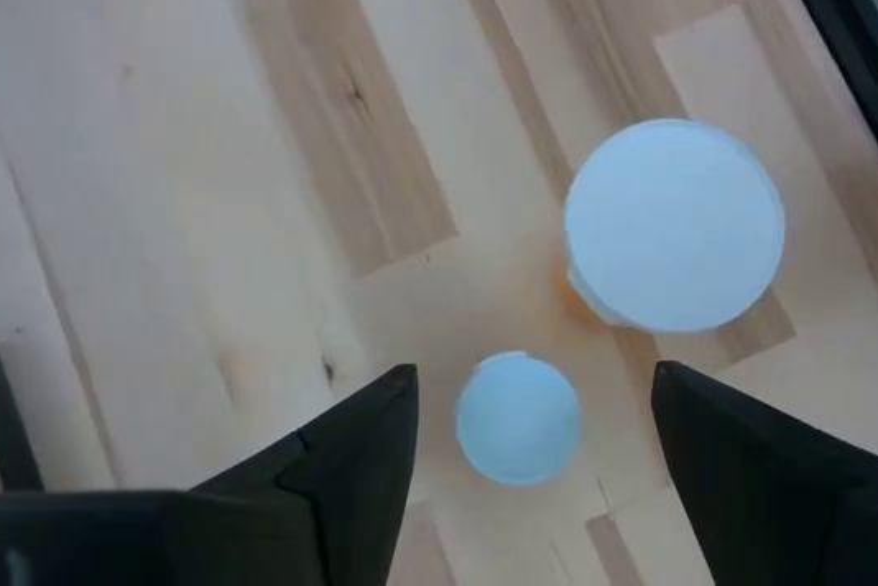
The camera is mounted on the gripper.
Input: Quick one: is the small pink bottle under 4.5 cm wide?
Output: yes
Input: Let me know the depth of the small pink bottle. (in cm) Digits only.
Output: 11.0
